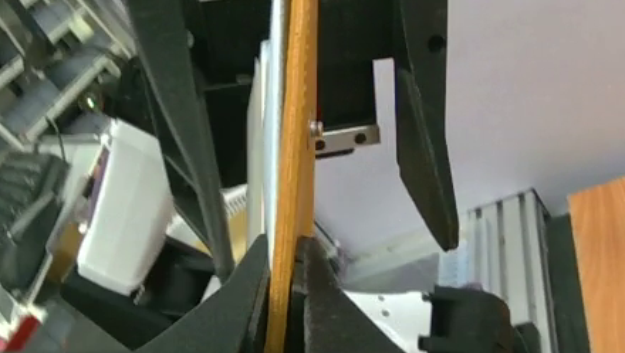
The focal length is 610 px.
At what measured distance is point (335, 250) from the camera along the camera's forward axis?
35.09 inches

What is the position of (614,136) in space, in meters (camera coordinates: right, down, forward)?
(0.349, -0.046, 0.701)

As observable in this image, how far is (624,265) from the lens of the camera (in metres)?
0.609

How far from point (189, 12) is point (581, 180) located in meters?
0.639

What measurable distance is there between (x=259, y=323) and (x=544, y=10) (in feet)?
2.049

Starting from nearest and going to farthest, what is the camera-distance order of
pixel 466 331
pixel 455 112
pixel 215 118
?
pixel 215 118 < pixel 466 331 < pixel 455 112

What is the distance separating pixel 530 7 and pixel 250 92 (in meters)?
0.474

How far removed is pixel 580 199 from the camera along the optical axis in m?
0.713

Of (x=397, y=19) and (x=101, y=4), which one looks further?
(x=101, y=4)

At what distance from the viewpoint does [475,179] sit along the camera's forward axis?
30.88 inches

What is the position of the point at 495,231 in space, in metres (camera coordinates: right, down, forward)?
(0.227, 0.069, 0.759)

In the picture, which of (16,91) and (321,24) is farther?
(16,91)

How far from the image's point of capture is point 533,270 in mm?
678

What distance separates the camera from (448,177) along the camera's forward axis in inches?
9.00

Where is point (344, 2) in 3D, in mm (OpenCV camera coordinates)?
(13, -73, 254)

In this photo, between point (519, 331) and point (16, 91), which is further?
point (16, 91)

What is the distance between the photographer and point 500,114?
71.8 centimetres

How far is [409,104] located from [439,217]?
48 mm

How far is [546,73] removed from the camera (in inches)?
26.48

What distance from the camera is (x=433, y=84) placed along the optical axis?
24.2 centimetres

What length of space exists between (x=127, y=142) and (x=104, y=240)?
0.098 meters

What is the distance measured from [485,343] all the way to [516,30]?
1.137ft

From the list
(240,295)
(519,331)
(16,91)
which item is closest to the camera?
(240,295)
